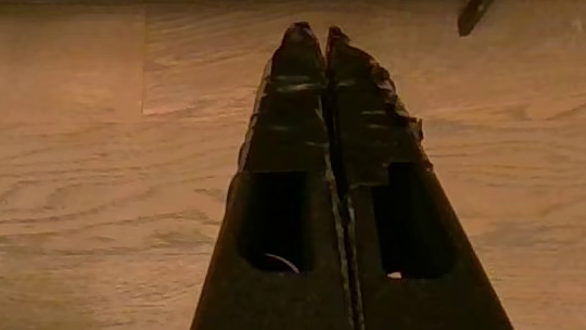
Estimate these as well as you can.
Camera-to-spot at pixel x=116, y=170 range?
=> The depth is 673 mm.
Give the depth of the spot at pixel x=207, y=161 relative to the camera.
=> 679 mm from the camera.
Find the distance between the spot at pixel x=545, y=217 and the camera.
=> Roughly 680 mm from the viewpoint.
